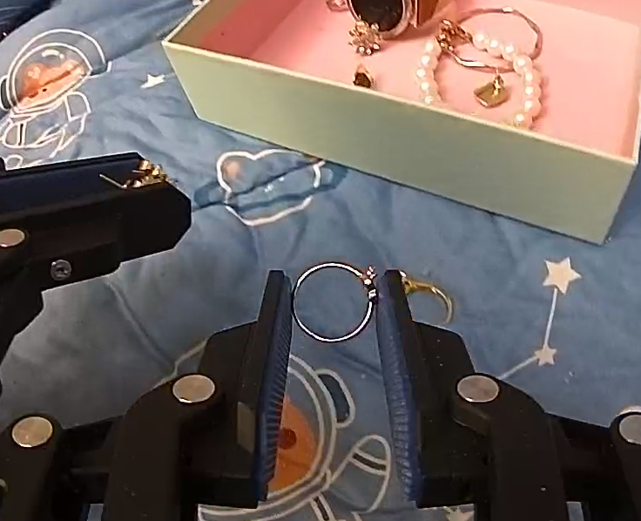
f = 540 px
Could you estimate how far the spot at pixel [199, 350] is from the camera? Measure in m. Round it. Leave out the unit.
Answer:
0.19
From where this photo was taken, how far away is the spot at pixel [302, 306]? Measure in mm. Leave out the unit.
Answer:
199
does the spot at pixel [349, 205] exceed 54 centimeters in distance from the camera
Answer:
No
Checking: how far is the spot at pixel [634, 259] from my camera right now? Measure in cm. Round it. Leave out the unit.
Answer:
18
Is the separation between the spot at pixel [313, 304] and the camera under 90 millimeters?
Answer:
No
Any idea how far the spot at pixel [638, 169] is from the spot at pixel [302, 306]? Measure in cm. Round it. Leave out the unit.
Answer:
15
